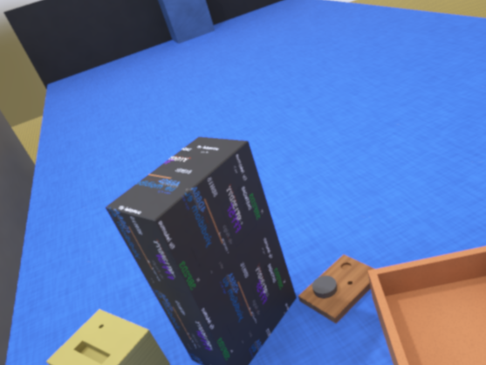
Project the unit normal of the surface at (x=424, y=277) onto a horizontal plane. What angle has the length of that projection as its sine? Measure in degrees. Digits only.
90
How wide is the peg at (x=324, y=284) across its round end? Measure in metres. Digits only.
0.02
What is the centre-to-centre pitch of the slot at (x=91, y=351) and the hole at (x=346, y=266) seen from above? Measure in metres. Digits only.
0.24
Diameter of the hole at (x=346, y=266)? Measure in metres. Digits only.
0.01
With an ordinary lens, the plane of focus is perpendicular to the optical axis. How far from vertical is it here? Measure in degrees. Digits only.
29
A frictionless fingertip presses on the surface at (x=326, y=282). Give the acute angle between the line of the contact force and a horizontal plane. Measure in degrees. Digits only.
90
